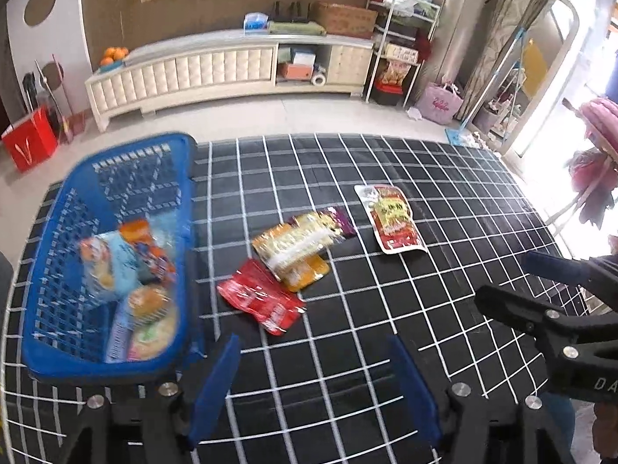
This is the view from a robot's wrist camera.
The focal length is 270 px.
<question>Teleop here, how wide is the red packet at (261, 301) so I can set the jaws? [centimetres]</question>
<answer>5.1 centimetres</answer>
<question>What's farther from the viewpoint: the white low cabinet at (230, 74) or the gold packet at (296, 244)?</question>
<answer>the white low cabinet</answer>
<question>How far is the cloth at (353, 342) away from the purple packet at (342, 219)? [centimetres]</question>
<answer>17.1 centimetres</answer>
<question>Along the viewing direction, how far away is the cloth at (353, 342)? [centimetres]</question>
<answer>28.9 centimetres</answer>
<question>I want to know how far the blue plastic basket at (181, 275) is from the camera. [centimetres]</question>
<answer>17.0 centimetres</answer>
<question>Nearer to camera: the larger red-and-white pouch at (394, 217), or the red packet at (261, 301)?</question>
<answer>the red packet</answer>
